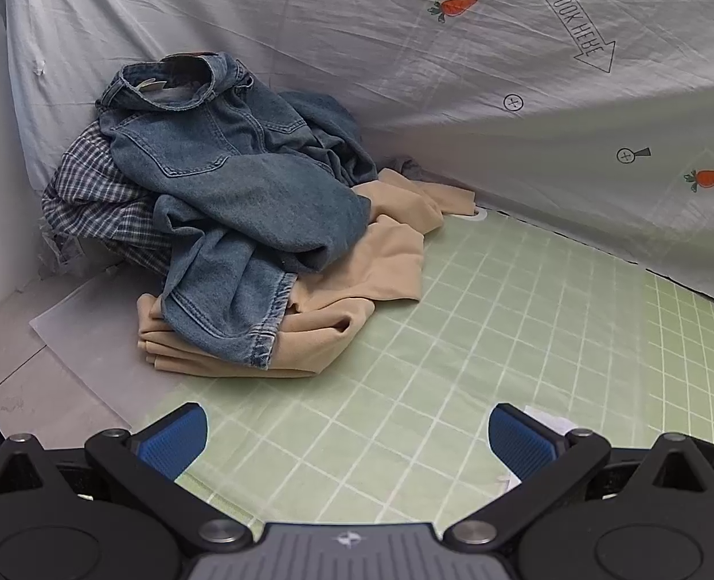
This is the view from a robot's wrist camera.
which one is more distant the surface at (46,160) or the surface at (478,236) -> The surface at (478,236)
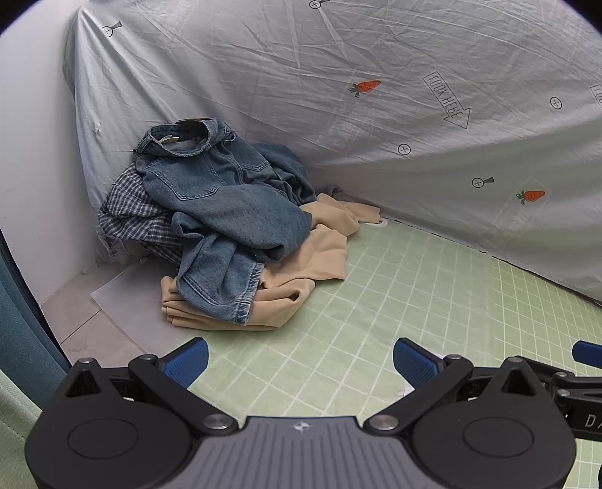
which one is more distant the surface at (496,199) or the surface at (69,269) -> The surface at (496,199)
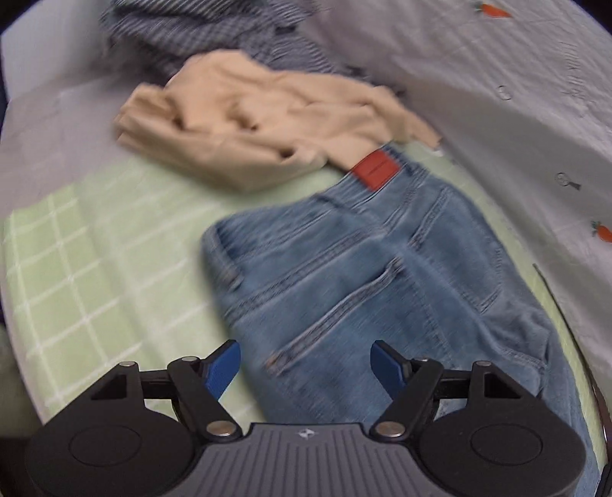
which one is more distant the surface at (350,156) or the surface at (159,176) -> The surface at (350,156)
